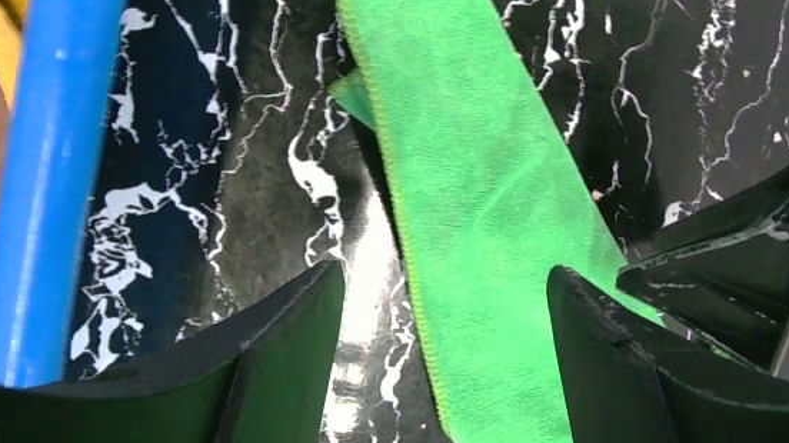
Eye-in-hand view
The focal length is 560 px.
| fingertip plane to the green fabric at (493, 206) | 11 cm |
| the green fabric left/right from fingers | right: 2 cm |
